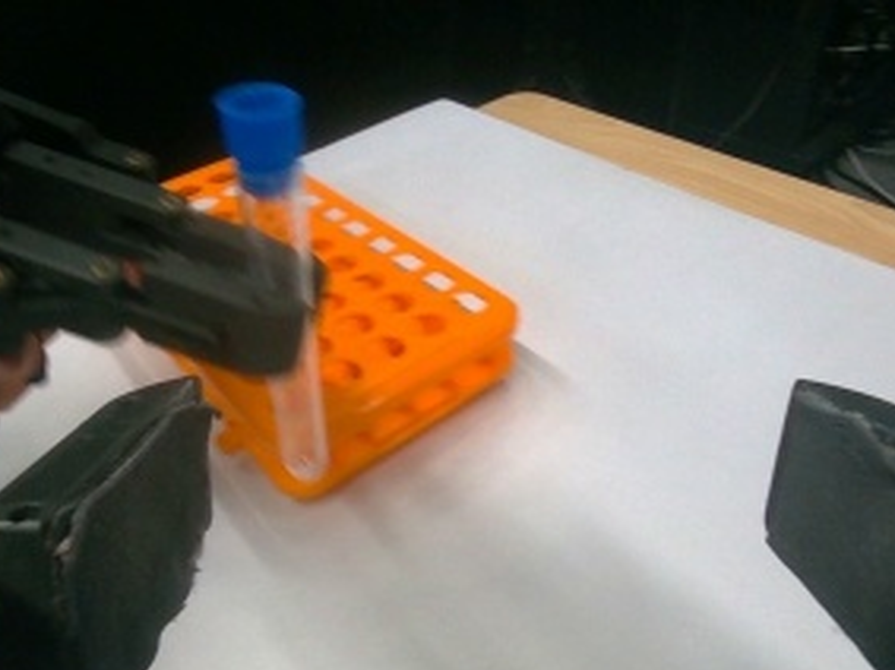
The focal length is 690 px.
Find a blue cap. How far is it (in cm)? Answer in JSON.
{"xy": [260, 105], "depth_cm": 13.7}
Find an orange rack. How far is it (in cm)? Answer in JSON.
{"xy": [419, 323], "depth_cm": 29.9}
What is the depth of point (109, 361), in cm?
37.1
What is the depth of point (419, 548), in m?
0.268
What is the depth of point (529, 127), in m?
0.580
